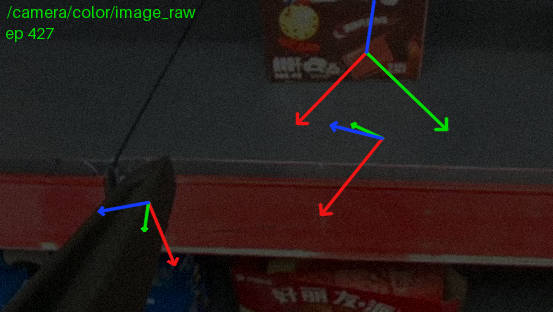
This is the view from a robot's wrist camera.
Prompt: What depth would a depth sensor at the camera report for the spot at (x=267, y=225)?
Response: 27.6 cm

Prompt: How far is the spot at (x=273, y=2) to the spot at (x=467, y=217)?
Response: 15.6 cm

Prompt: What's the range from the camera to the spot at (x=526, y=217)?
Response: 24.8 cm

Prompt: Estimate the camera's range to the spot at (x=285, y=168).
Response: 27.1 cm

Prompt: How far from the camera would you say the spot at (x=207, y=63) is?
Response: 35.0 cm

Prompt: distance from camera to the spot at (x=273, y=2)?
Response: 30.1 cm

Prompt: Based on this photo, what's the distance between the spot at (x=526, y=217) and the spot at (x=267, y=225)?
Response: 13.0 cm

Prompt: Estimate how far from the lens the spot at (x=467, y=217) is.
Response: 25.4 cm

